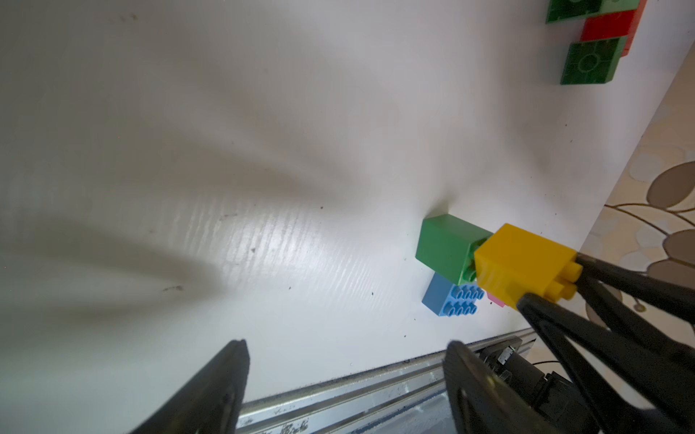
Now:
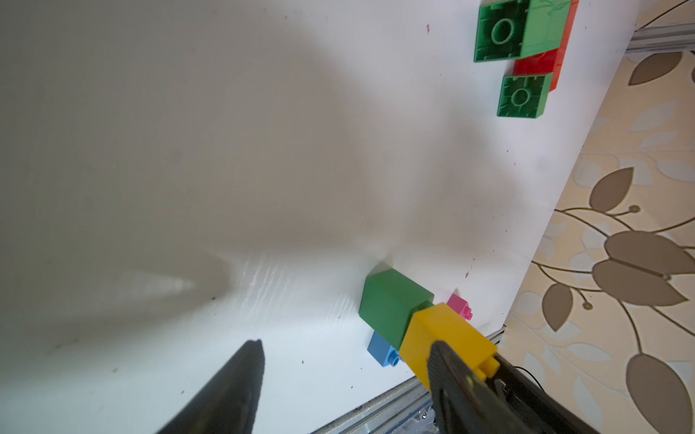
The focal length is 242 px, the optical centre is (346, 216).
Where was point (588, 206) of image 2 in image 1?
[644, 202]
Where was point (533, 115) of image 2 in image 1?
[602, 81]
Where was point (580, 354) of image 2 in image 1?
hidden
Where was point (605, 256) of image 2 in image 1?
[663, 256]
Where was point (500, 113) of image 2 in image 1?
[563, 81]
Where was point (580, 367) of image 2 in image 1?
hidden
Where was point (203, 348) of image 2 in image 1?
[307, 252]
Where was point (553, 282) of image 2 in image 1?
hidden
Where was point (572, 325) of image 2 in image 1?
hidden
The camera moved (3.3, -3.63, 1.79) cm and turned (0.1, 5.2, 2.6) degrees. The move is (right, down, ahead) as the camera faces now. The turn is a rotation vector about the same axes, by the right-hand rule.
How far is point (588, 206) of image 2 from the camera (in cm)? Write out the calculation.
Match in image 1: (644, 202)
Lens distortion: small
Corrected for the turn = (644, 202) rotated by (-0.1, -5.2, -2.6) degrees = (593, 192)
Shift in y = 192 - 206 = -14 px
Pixels from centre = 192 - 216 = -24 px
Depth = (focal length × move down - pixels from centre × move ahead) / shift = (242 × (-3.63) - (-24) × 1.79) / (-14) = (-878.46 - (-42.96)) / (-14) = -835.5 / (-14) = 59.7 cm
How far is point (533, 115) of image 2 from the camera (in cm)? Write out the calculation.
Match in image 1: (602, 81)
Lens distortion: small
Corrected for the turn = (602, 81) rotated by (-0.1, -5.2, -2.6) degrees = (554, 83)
Shift in y = 83 - 115 = -32 px
Pixels from centre = 83 - 216 = -133 px
Depth = (focal length × move down - pixels from centre × move ahead) / shift = (242 × (-3.63) - (-133) × 1.79) / (-32) = (-878.46 - (-238.07)) / (-32) = -640.39 / (-32) = 20.0 cm
